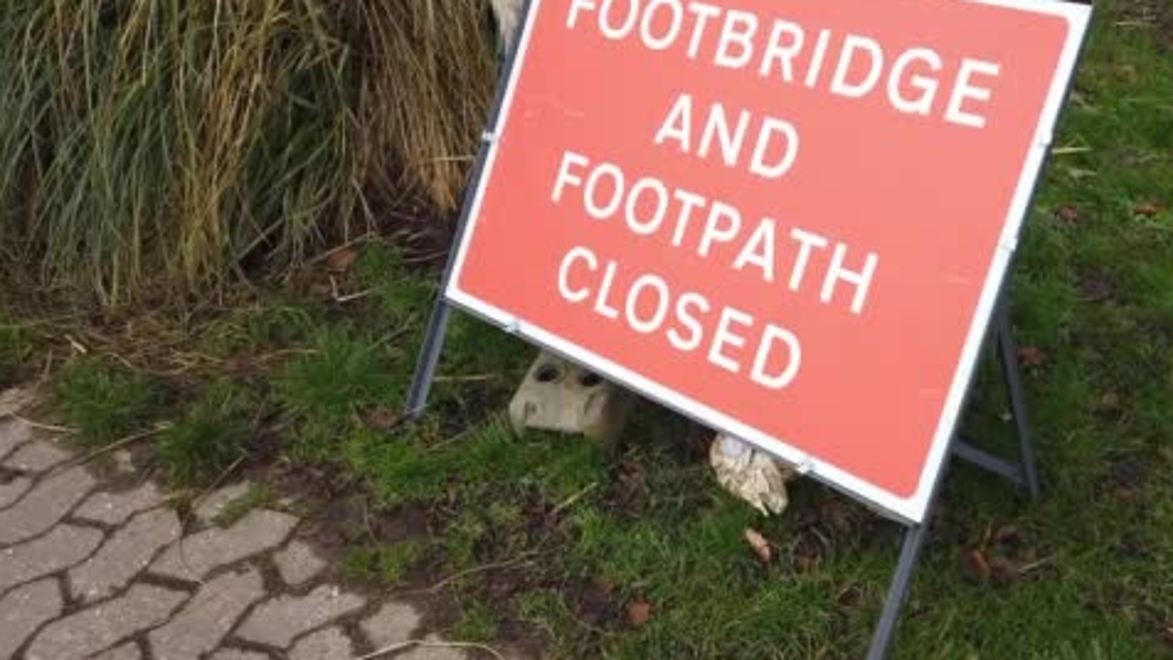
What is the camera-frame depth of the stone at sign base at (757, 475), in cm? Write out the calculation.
Edges: (708, 452), (789, 497)
True size parallel to the image plane ≈ 19.7 cm
Apparent size = √((789 - 708)² + (497 - 452)²) = 93 px
Focal length ≈ 1210 px
Distance from the camera = focal length × true size / apparent size = 1210 × 19.7 / 93 = 256.3 cm
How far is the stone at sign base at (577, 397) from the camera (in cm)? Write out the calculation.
Edges: (518, 385), (619, 432)
True size parallel to the image plane ≈ 25.9 cm
Apparent size = √((619 - 518)² + (432 - 385)²) = 111 px
Distance from the camera = focal length × true size / apparent size = 1210 × 25.9 / 111 = 282.3 cm
